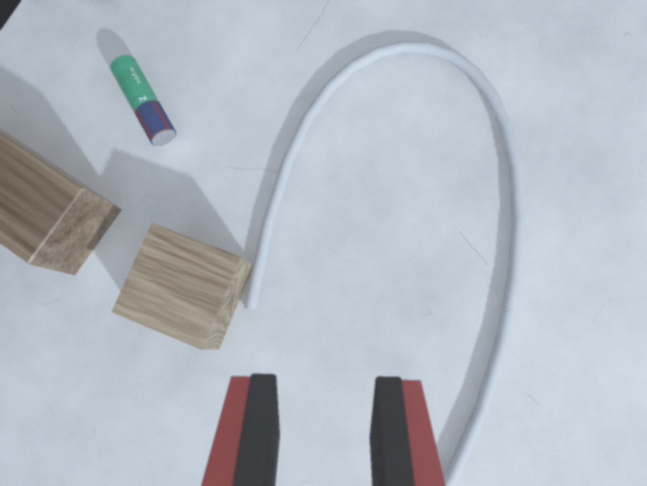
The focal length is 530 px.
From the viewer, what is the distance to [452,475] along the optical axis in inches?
9.09

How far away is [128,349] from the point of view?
0.261m

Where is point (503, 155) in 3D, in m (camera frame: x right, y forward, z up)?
(0.090, 0.263, 0.044)

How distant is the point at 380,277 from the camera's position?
10.10 inches

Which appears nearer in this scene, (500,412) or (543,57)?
(500,412)

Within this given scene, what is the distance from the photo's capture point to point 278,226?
26.6 cm

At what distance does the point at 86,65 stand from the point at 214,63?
0.073 m

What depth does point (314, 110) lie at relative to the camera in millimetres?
271

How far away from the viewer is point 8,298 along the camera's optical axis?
272 mm

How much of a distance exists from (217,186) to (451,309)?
0.133m

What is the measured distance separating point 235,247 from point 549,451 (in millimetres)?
173

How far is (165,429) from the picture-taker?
252 mm

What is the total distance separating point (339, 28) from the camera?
285mm

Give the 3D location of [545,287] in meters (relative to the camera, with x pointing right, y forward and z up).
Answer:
(0.104, 0.249, -0.021)

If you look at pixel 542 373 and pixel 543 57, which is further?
pixel 543 57

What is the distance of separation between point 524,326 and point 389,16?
0.174 m
